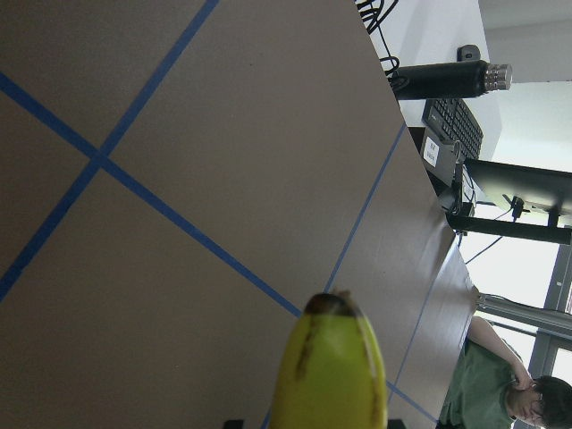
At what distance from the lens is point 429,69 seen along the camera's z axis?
85.0cm

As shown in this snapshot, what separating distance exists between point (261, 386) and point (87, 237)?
1.049ft

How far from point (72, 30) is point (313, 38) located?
0.984 ft

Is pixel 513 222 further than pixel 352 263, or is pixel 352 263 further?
pixel 513 222

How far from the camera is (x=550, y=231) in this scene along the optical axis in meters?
1.009

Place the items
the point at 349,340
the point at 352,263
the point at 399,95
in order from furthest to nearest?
the point at 399,95
the point at 352,263
the point at 349,340

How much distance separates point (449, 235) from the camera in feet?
3.317

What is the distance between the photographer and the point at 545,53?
6.808 feet

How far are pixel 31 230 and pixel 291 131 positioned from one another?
0.311 meters

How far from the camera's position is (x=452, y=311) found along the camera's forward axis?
1118 mm

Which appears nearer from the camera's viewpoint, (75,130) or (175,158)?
(75,130)

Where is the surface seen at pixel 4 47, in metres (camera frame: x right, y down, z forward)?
(-0.194, -0.116, 0.284)

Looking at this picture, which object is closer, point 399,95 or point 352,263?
point 352,263

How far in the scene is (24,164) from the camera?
0.997 ft

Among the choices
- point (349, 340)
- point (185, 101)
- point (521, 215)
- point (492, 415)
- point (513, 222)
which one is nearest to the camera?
point (349, 340)

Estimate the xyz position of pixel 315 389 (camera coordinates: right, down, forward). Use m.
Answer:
(0.009, 0.050, 0.121)

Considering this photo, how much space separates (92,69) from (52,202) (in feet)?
0.362

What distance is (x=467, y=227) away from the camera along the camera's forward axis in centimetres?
114.1

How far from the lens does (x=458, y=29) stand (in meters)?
1.127

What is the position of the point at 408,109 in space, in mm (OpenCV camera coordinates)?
(286, -249, 966)

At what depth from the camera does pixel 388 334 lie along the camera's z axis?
32.58 inches

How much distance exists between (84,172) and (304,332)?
0.280 m

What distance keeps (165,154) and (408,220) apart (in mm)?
562
